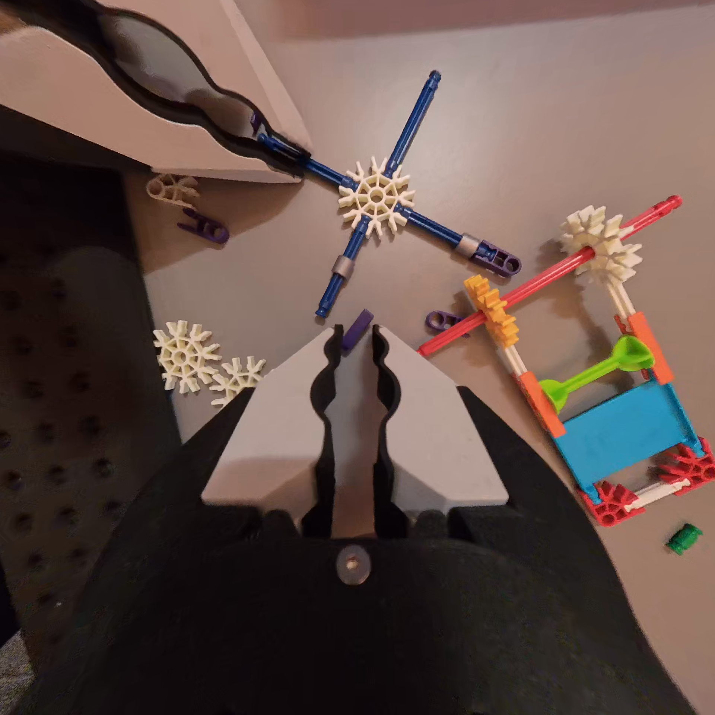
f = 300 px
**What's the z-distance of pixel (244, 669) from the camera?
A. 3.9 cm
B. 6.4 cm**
A. 3.9 cm

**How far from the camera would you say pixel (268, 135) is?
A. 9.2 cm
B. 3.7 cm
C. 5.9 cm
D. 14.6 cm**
D. 14.6 cm

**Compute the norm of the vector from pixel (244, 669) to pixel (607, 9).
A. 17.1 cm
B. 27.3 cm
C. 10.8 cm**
B. 27.3 cm

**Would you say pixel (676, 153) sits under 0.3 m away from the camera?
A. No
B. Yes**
B. Yes

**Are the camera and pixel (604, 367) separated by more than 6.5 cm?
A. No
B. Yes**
B. Yes

